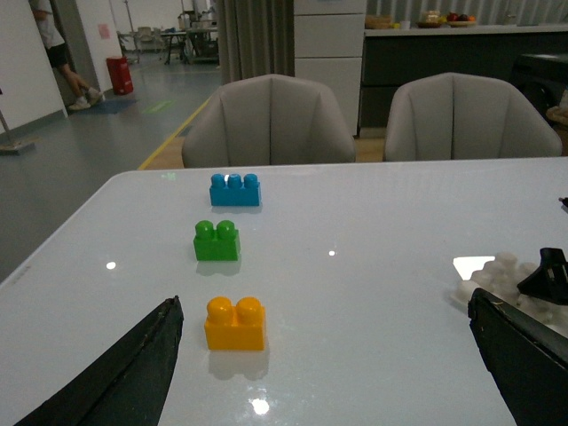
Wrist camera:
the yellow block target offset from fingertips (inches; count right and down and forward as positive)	[-2.4, 8.8, 7.9]
